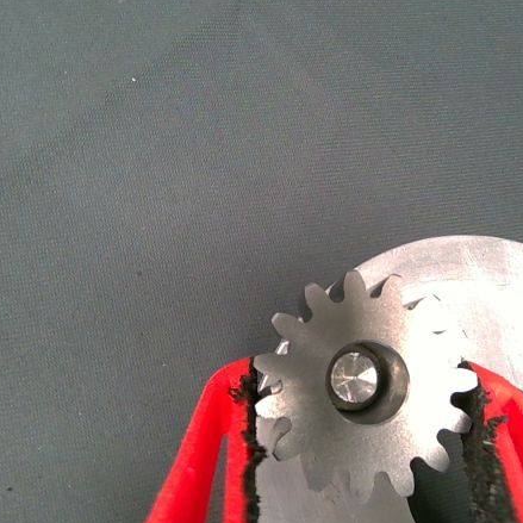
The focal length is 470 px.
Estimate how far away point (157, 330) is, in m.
0.12
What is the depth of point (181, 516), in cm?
6.3
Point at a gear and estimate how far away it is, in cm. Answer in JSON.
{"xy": [365, 372], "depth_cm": 9.1}
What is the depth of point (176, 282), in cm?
12.8
